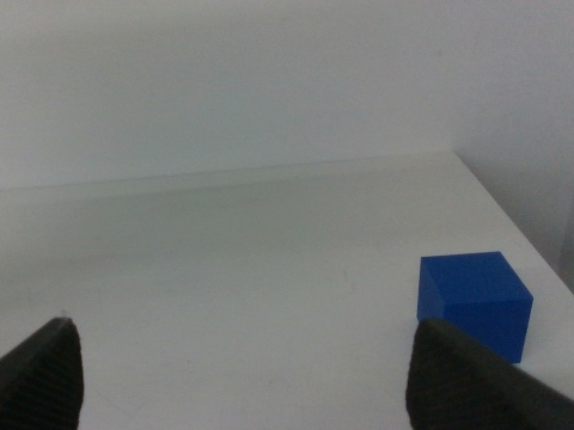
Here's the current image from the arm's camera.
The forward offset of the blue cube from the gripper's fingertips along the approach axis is 17.0 centimetres.
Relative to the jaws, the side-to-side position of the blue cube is 13.8 centimetres to the right.
